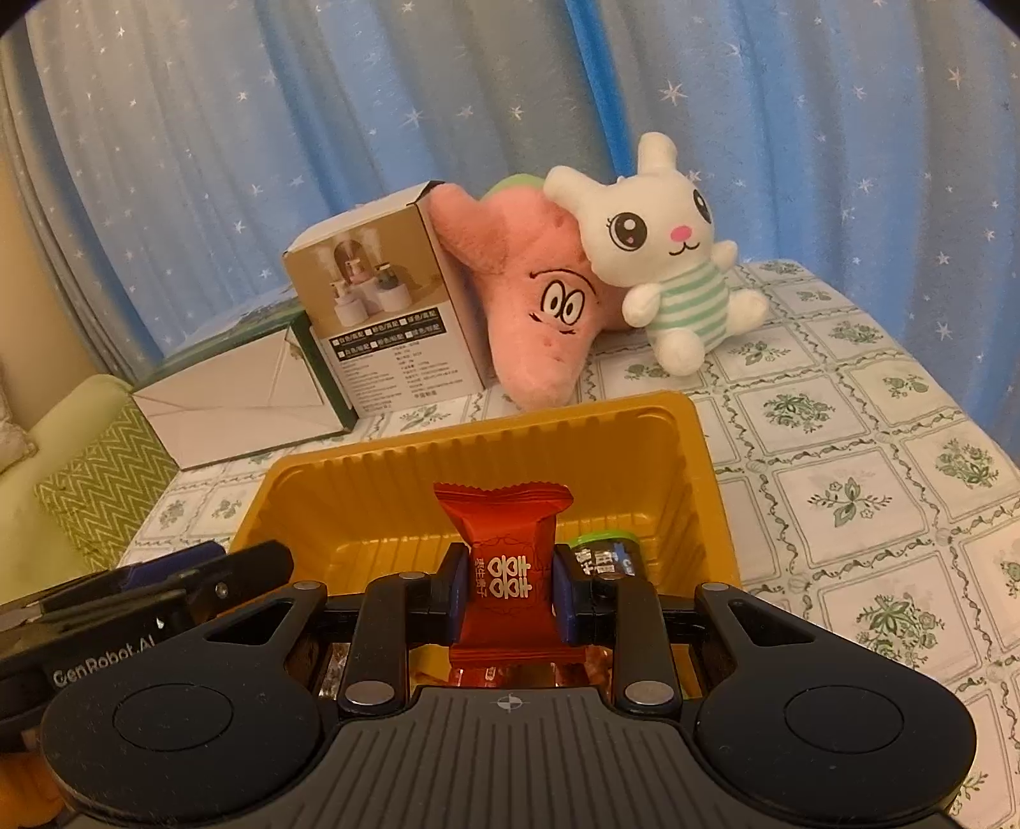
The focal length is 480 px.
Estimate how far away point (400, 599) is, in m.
0.085
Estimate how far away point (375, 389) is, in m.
0.443
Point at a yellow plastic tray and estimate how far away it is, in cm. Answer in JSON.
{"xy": [356, 513], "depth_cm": 30.8}
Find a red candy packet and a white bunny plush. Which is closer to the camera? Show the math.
Red candy packet: pixel (508, 525), depth ≈ 13.8 cm
White bunny plush: pixel (646, 228), depth ≈ 31.4 cm
Comparison: 13.8 < 31.4
Answer: red candy packet
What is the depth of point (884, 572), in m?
0.188
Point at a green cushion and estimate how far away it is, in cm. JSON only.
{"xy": [104, 493], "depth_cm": 83.2}
